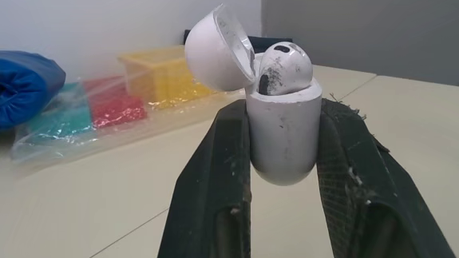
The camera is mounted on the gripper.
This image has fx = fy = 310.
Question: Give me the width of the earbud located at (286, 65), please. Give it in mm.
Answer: Around 14 millimeters

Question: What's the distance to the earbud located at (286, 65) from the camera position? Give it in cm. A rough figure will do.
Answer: Around 8 centimeters

